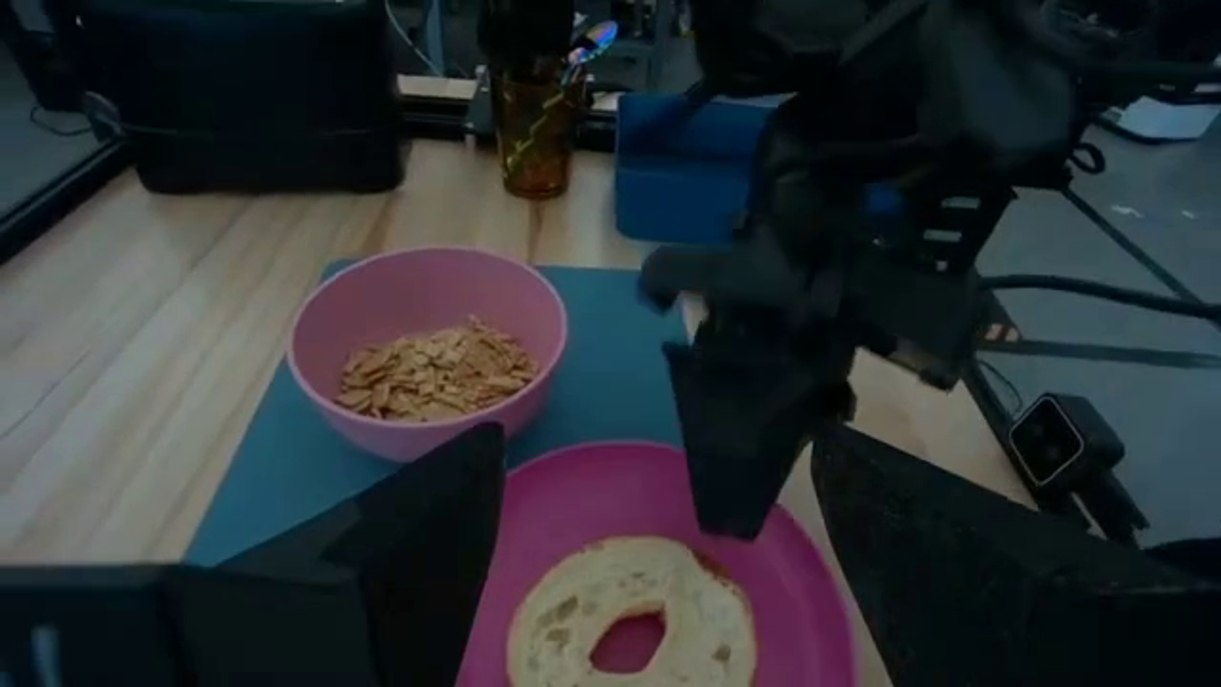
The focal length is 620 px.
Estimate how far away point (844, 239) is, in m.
0.274
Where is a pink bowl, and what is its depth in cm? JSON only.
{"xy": [409, 292], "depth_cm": 39.1}
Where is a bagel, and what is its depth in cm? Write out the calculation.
Position in the image: (634, 575)
Opposite edges: (516, 611), (750, 611)
Apparent span = 750 - 516 = 234 px
Actual span ≈ 10.6 cm
Distance = focal length * actual span / apparent span = 620 * 10.6 / 234 = 28.1 cm
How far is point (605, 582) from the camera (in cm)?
28.6
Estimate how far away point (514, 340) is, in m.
0.404
